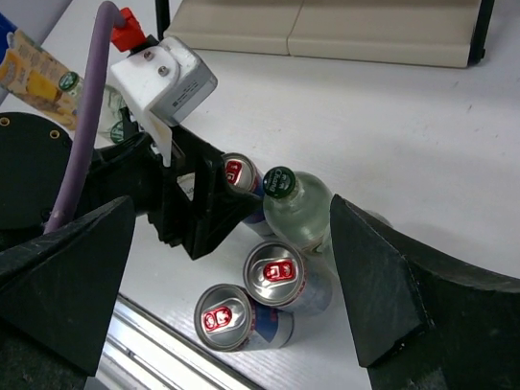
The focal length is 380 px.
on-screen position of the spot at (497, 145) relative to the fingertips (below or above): Above
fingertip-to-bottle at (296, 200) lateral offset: Right by 1.8in
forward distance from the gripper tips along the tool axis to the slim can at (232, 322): 0.4in
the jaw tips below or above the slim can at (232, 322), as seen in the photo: Above
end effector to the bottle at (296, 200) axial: 3.3in
